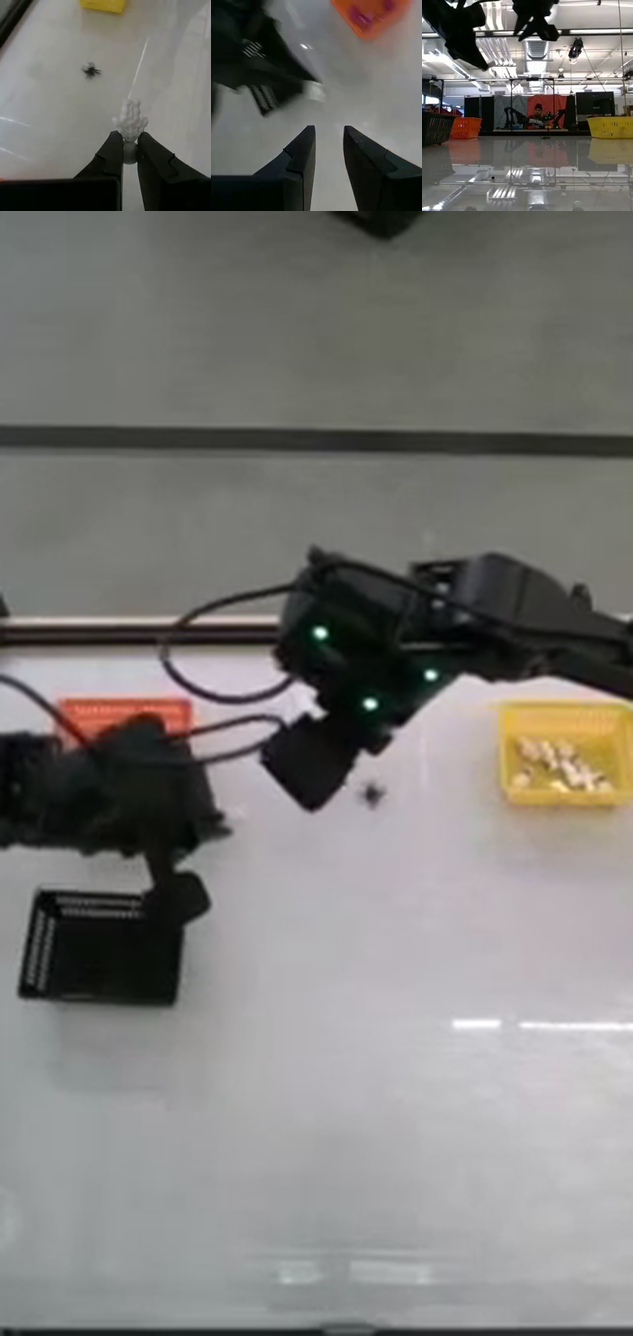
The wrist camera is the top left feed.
Could you estimate how far the spider near (91, 69) is from the camera?
A) 33.1 cm B) 9.7 cm C) 5.3 cm D) 17.9 cm
A
If I'm looking through this camera, how far away is the spot at pixel (84, 179)?
A) 2.1 cm B) 1.1 cm C) 7.0 cm D) 3.8 cm
D
Does the spot at pixel (183, 78) lie beyond 19 cm of the camera?
A) Yes B) No
A
Based on this photo, what's the distance between the white trinket near (129, 119) and the spider near (91, 69)?
A) 13.6 cm B) 43.2 cm C) 7.6 cm D) 24.2 cm
D
Estimate depth: the white trinket near (129, 119).
A) 2.9 cm B) 6.7 cm C) 10.2 cm D) 4.4 cm
C
please estimate depth for the spot at pixel (81, 48)
A) 227.6 cm B) 122.6 cm C) 66.0 cm D) 35.6 cm
D
